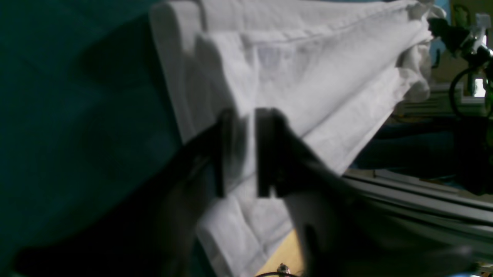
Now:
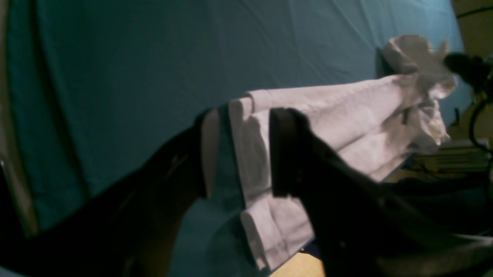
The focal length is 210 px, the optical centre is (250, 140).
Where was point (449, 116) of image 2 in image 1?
[433, 58]
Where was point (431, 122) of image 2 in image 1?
[423, 65]
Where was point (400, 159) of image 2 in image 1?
[391, 110]
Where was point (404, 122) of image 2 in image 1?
[400, 64]
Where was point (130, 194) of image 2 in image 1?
on the gripper
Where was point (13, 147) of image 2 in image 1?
out of view
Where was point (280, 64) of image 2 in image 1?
out of view
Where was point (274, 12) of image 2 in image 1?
out of view
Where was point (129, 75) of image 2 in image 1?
out of view
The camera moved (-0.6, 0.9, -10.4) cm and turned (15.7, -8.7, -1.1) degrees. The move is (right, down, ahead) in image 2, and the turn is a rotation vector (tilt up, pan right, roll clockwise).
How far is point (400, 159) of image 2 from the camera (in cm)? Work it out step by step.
In image 1: (391, 110)
Lens distortion: small
Corrected for the turn = (391, 110) rotated by (-15.7, 8.7, 1.1) degrees = (443, 171)
Disparity in x = 443 − 400 = 43 px
Pixels from centre = 443 − 250 = 193 px
Depth = (focal length × move right − pixels from centre × move ahead) / disparity = (210 × (-0.6) − 193 × (-10.4)) / 43 = (-126 − (-2007.2)) / 43 = 1881.2 / 43 = 43.7 cm
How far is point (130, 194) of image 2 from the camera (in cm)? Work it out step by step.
In image 1: it moves with the camera, so can't triangulate
Estimated depth ≈ 6.2 cm
